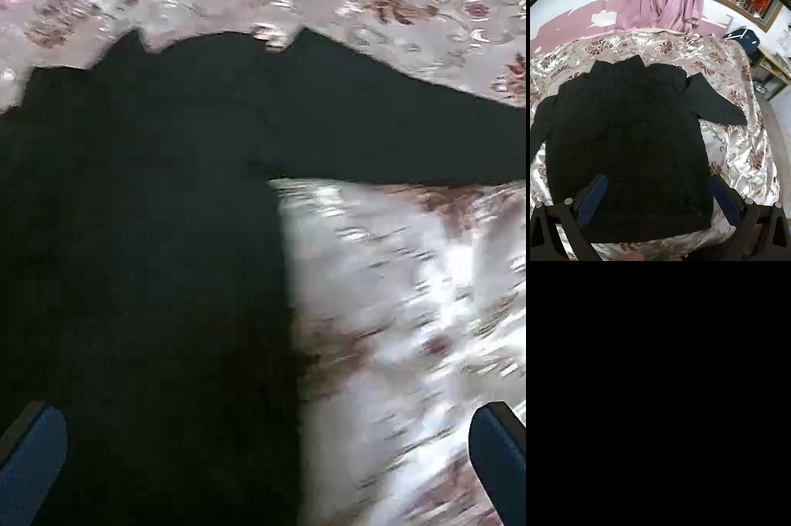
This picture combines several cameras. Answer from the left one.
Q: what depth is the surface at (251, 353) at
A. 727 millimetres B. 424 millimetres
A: B
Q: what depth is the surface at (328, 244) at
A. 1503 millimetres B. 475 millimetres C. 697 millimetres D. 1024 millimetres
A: B
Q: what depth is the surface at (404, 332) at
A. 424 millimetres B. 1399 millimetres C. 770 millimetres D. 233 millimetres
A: A
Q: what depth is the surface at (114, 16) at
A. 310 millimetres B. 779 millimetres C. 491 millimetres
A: B
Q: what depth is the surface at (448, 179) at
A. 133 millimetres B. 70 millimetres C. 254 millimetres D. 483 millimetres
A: D
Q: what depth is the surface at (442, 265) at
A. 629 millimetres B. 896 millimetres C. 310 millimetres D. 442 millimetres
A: D
